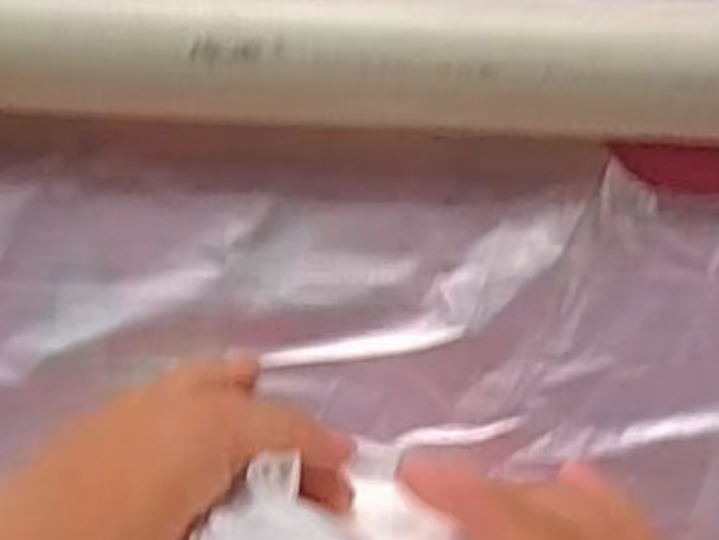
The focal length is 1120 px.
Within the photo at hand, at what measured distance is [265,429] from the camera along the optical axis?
0.281m

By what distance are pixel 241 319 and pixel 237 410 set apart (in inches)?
2.40

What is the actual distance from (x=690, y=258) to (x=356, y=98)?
0.115 m

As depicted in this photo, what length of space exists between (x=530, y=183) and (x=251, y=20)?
0.326ft

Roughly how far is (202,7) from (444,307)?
0.113 metres

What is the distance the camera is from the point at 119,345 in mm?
338

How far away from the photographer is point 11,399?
33.3 cm

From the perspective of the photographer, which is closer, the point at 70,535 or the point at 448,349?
the point at 70,535

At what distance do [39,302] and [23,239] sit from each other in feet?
0.065

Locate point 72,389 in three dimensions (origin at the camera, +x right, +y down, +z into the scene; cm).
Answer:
(-8.8, 3.6, 33.4)

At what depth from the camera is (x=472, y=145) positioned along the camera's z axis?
34.8cm

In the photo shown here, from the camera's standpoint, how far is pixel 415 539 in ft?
0.986

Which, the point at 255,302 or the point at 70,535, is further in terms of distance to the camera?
the point at 255,302

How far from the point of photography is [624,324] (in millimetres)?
346

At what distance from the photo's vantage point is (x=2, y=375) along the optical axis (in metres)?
0.334

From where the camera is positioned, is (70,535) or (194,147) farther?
(194,147)

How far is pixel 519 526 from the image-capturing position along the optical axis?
26.9 cm

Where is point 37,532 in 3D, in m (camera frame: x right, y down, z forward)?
(-0.080, 0.065, 0.270)

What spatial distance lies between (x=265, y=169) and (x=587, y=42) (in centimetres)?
9.9

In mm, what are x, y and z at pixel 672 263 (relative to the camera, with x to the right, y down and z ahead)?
(94, -1, 347)

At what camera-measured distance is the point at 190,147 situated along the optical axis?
1.103 feet
